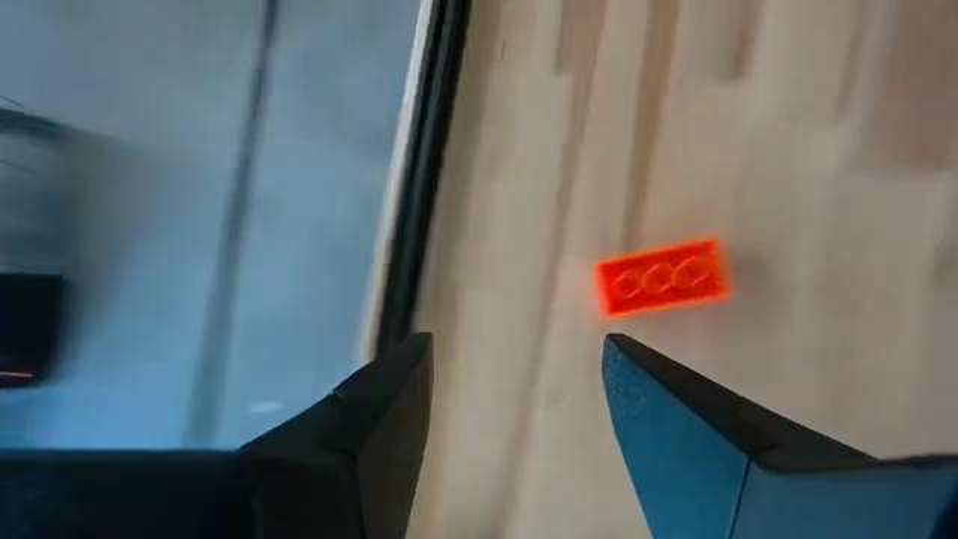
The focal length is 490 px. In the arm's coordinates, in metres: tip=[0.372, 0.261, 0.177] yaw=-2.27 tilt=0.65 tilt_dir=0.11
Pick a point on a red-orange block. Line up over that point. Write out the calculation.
Red-orange block: pixel (666, 277)
Where the gripper would land: (662, 330)
Error right in the picture ≈ 0.006 m
Error up in the picture ≈ 0.029 m
Picture right, in the arm's axes = (cos(yaw), sin(yaw)) = (cos(-2.27), sin(-2.27)) = (-0.644, -0.765)
Picture up, in the arm's axes = (-sin(yaw), cos(yaw)) = (0.765, -0.644)
Move = error right × picture right + error up × picture up = 0.006 × (-0.644, -0.765) + 0.029 × (0.765, -0.644) = (0.018, -0.023) m
Goal = tip + move = (0.372, 0.261) + (0.018, -0.023) = (0.390, 0.238) m
Length of the move = √(0.018² + (-0.023)²) = 0.029 m
Lined up before the move (within 0.02 m)? 0.029 ≥ 0.02, so no
